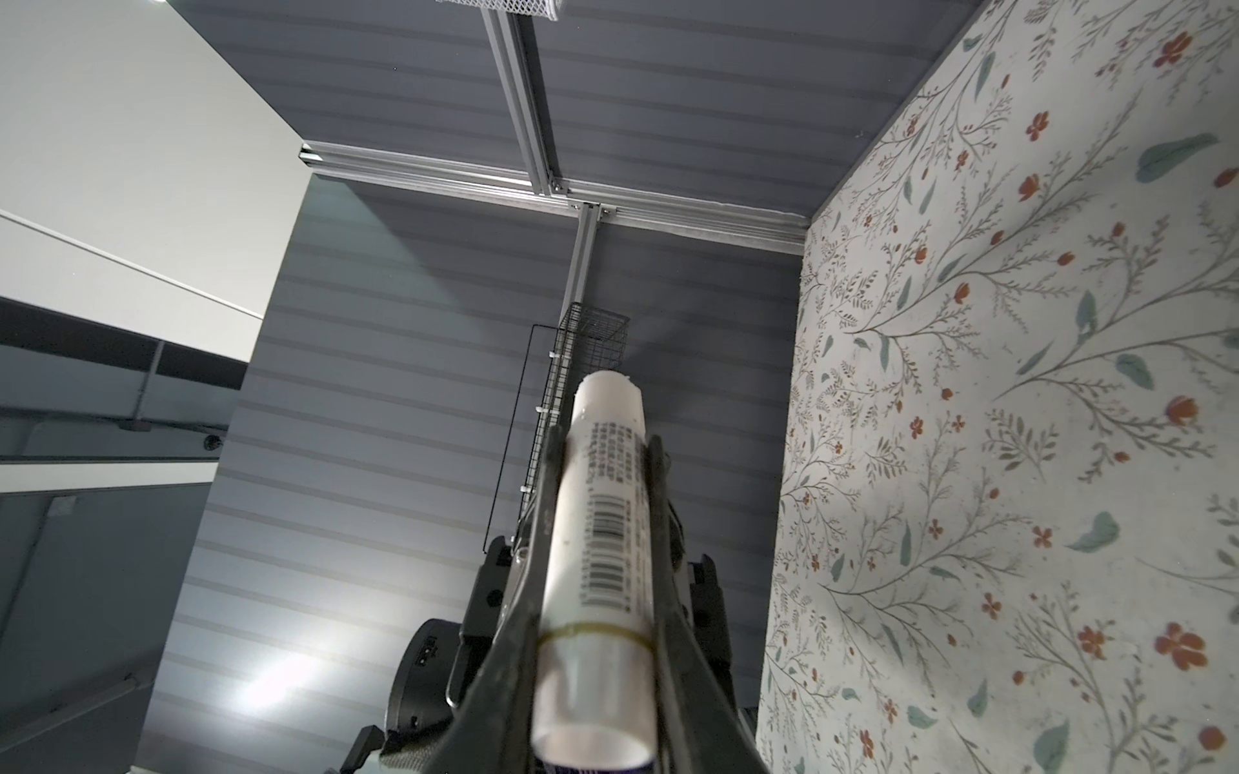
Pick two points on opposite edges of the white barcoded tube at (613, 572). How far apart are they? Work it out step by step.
True span ≈ 2.3 cm
Endpoints: (546, 572), (650, 572)
Apparent span = 650 - 546 = 104 px
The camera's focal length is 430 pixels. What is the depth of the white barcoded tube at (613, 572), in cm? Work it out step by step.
Distance = focal length × true span / apparent span = 430 × 2.3 / 104 = 9.5 cm
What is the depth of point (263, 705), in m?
0.683
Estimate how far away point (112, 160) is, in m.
1.417
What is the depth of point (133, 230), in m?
1.525
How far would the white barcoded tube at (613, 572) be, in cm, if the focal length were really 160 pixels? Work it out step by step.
Distance = focal length × true span / apparent span = 160 × 2.3 / 104 = 3.5 cm
